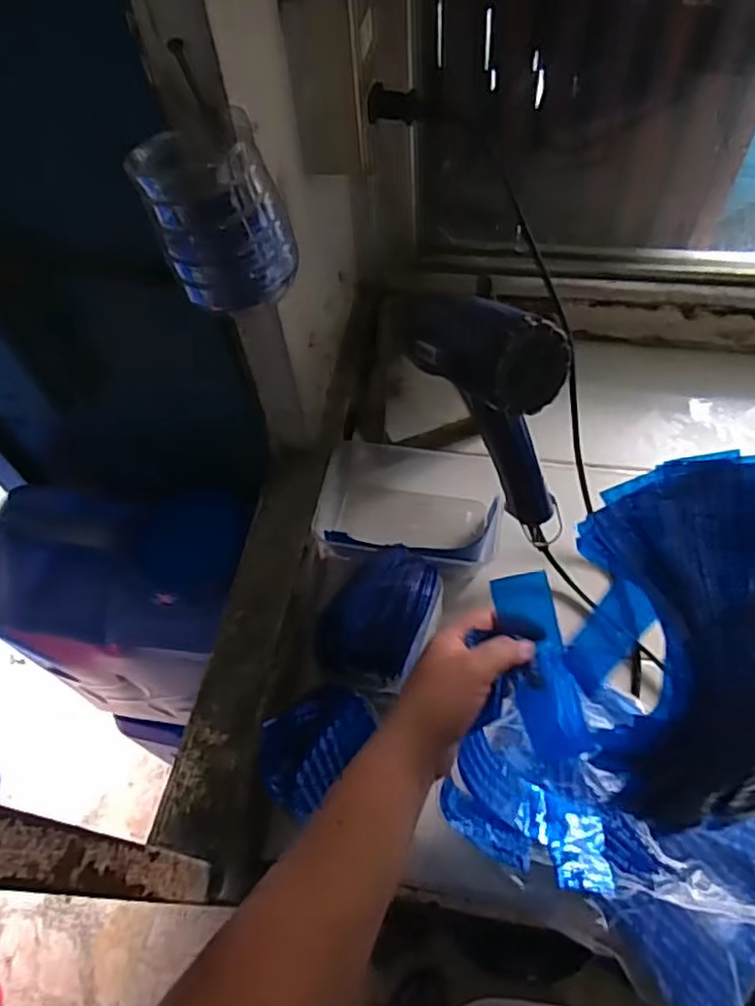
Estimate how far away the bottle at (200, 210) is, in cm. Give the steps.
Endpoints: (174, 131), (250, 310)
Physical span ~ 11.6 cm
Span in pixels = sqrt((250 - 174)**2 + (310 - 131)**2) = 194 px
Focal length ~ 660 px
Depth = focal length * physical span / span in pixels = 660 * 11.6 / 194 = 39.5 cm
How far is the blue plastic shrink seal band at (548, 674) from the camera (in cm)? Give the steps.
Endpoints: (519, 574), (562, 761)
Physical span ~ 12.6 cm
Span in pixels = sqrt((562 - 519)**2 + (761 - 574)**2) = 192 px
Depth = focal length * physical span / span in pixels = 660 * 12.6 / 192 = 43.3 cm
